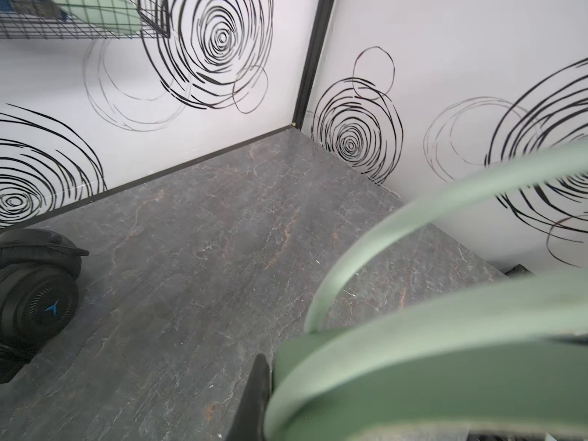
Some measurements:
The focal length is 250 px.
When the black headphones at pixel <23, 302> and the spot at <307, 133> are compared by camera distance, the farther is the spot at <307, 133>.
In this image, the depth of the spot at <460, 277> is roughly 57 centimetres.
The estimated depth of the spot at <392, 289> from the camera is 51 centimetres.
